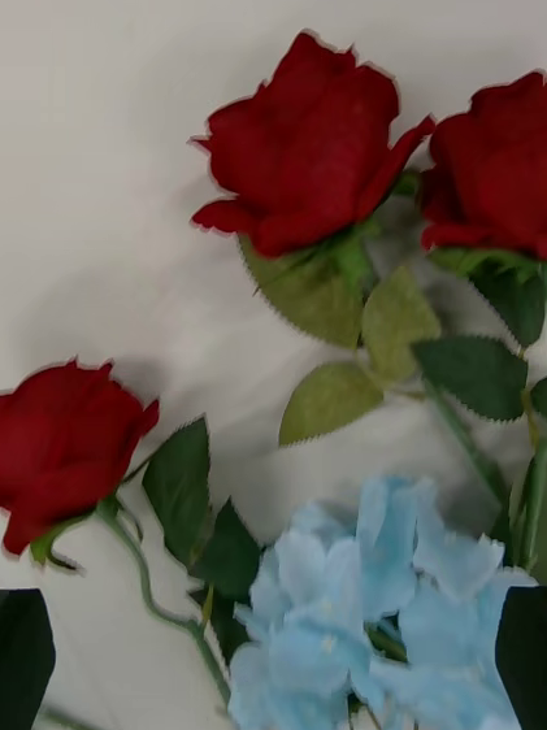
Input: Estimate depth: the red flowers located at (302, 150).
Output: About 16.4 cm.
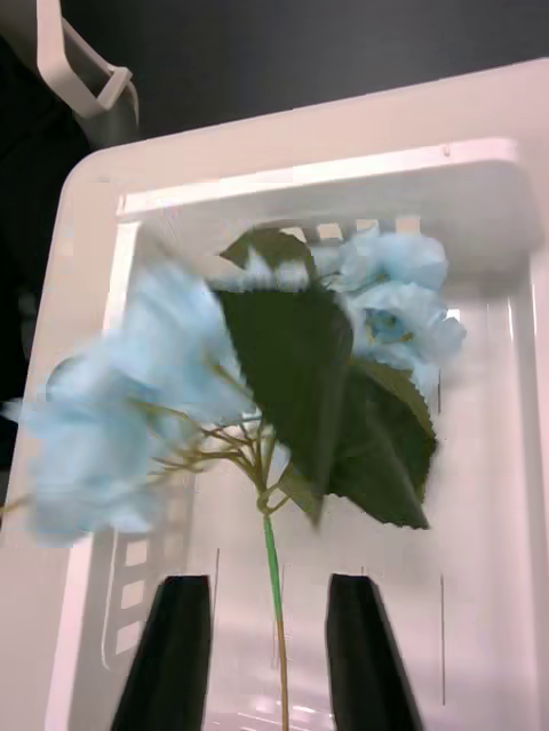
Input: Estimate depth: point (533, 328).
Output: About 28.3 cm.
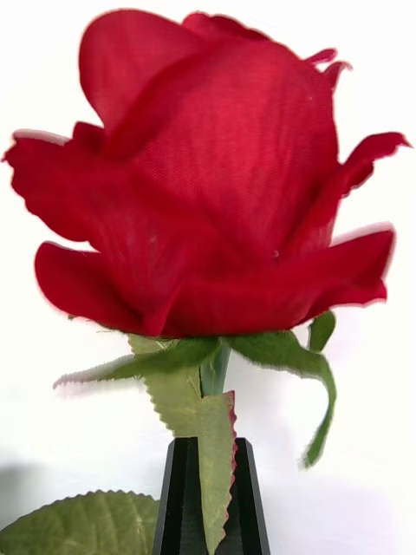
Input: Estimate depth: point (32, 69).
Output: About 13.9 cm.
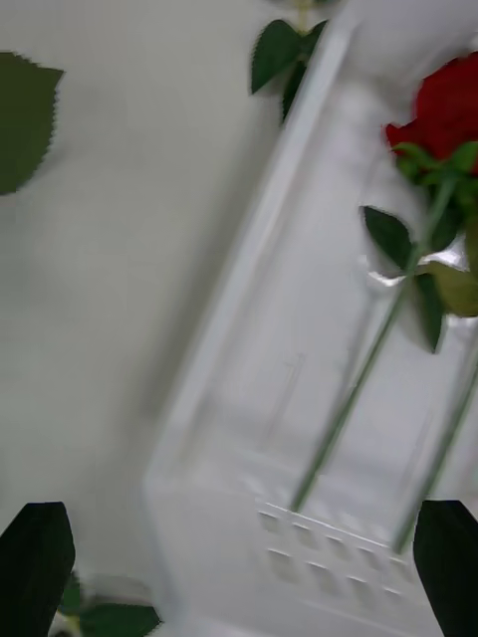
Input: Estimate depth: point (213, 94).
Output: About 27.4 cm.
